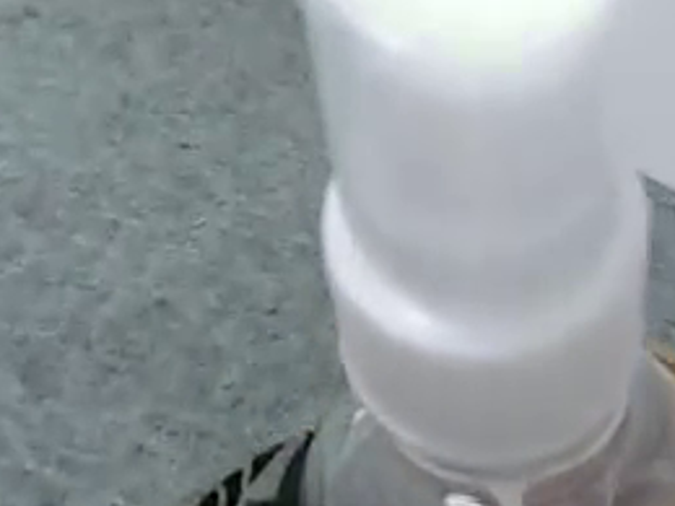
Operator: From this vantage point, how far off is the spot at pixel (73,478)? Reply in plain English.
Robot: From where the picture was taken, the spot at pixel (73,478) is about 328 millimeters away.
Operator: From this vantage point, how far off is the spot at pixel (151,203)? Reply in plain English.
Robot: From where the picture was taken, the spot at pixel (151,203) is about 423 millimeters away.
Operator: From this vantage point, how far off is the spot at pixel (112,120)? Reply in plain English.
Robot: From where the picture was taken, the spot at pixel (112,120) is about 460 millimeters away.
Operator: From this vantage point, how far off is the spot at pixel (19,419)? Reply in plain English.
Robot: From where the picture was taken, the spot at pixel (19,419) is about 344 millimeters away.
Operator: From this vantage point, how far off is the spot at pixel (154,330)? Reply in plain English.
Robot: From where the picture was taken, the spot at pixel (154,330) is about 374 millimeters away.
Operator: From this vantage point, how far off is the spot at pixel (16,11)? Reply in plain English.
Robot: From where the picture was taken, the spot at pixel (16,11) is about 515 millimeters away.
